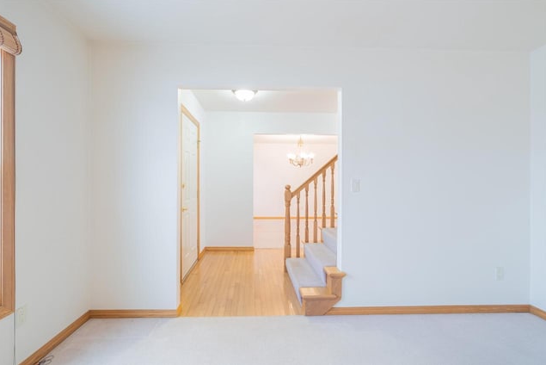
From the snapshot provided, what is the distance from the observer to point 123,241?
94.8 inches

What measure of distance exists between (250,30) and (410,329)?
2.78m

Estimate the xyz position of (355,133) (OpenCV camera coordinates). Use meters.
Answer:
(0.76, -0.46, 2.51)

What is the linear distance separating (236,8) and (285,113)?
2929 millimetres

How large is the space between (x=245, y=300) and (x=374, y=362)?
135cm

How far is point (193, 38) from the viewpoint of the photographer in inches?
91.8

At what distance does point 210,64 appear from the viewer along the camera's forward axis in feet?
8.05

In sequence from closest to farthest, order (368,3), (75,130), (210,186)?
(368,3)
(75,130)
(210,186)

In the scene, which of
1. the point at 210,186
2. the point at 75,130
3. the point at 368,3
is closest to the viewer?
the point at 368,3

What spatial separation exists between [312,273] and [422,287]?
1.07 meters

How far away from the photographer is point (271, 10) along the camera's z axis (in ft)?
6.39

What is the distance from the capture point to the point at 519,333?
2200mm

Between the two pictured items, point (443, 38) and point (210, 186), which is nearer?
point (443, 38)

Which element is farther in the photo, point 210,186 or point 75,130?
point 210,186

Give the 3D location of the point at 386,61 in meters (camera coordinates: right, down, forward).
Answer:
(1.05, -1.12, 2.52)

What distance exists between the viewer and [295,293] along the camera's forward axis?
2.94m

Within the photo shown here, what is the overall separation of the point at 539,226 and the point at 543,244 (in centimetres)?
16

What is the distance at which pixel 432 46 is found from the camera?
8.11ft

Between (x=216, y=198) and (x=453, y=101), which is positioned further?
(x=216, y=198)

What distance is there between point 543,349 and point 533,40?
2495mm

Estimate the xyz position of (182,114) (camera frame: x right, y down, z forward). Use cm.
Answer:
(-108, -81, 327)

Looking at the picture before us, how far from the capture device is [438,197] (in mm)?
2553

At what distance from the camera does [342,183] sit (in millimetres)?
2491
